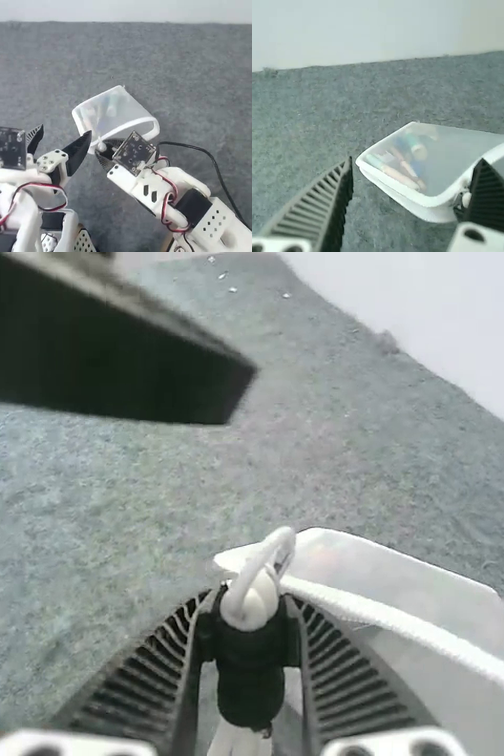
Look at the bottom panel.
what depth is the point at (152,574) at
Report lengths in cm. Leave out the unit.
31.8
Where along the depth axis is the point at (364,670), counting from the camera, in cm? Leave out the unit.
9.2
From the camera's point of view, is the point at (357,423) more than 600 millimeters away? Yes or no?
no
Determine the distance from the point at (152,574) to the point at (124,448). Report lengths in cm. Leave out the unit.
12.4
